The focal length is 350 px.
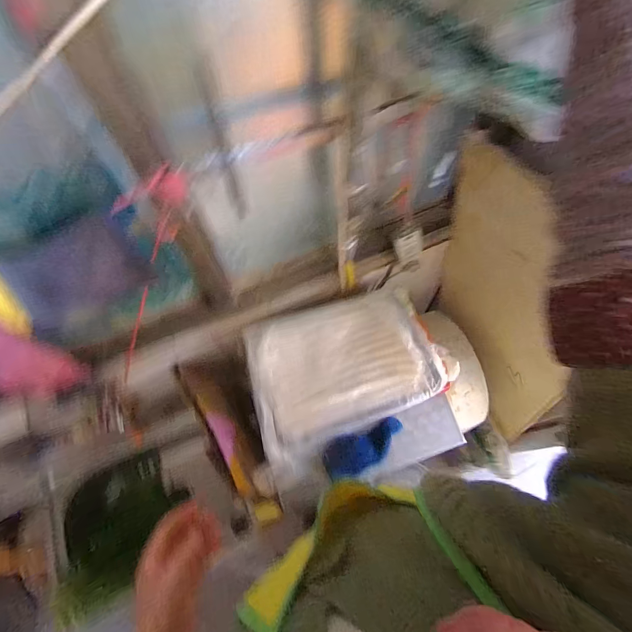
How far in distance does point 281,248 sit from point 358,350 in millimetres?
296

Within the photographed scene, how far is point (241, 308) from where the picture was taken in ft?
2.860

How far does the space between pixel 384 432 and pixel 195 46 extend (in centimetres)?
71.9

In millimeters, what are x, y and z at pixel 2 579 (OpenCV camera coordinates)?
(-845, 710, 944)

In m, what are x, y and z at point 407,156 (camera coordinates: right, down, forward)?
(0.174, -0.302, 0.665)

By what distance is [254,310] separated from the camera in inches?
34.88

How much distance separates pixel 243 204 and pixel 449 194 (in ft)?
1.683

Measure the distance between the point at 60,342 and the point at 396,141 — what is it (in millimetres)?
799

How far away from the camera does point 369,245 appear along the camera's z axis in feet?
2.744

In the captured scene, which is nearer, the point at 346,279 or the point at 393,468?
the point at 393,468

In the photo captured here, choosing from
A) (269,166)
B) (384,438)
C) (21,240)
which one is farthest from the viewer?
(384,438)

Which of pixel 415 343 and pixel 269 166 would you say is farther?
pixel 415 343

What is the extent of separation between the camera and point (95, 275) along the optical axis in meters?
0.649

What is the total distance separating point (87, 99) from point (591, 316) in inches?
21.39

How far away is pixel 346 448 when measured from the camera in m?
0.733

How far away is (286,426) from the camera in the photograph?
0.727m

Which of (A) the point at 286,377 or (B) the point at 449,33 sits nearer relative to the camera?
(B) the point at 449,33

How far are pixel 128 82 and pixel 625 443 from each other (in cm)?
56.8

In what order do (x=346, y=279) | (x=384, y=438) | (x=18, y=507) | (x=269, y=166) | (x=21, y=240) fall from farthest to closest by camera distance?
(x=18, y=507), (x=346, y=279), (x=384, y=438), (x=269, y=166), (x=21, y=240)

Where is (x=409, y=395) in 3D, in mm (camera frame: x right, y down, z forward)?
(196, 166, 733)

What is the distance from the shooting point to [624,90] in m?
0.201

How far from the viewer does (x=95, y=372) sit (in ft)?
2.690

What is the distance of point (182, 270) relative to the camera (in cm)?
77.6
